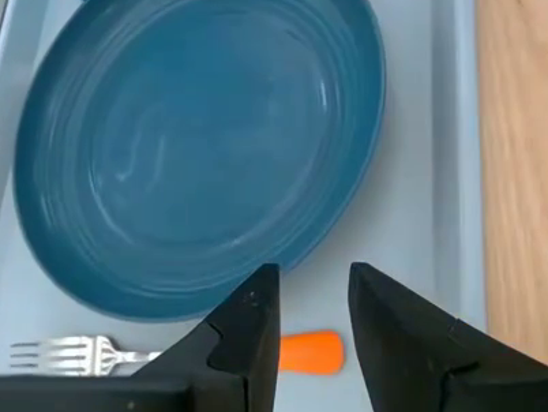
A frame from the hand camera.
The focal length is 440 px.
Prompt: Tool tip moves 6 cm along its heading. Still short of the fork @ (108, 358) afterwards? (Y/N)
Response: Y

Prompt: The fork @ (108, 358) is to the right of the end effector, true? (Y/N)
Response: N

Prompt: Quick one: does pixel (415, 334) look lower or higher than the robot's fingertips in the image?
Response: lower

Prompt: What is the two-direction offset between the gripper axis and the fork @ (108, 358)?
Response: left 11.1 cm, down 11.6 cm

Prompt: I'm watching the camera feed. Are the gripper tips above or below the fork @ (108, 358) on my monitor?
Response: above

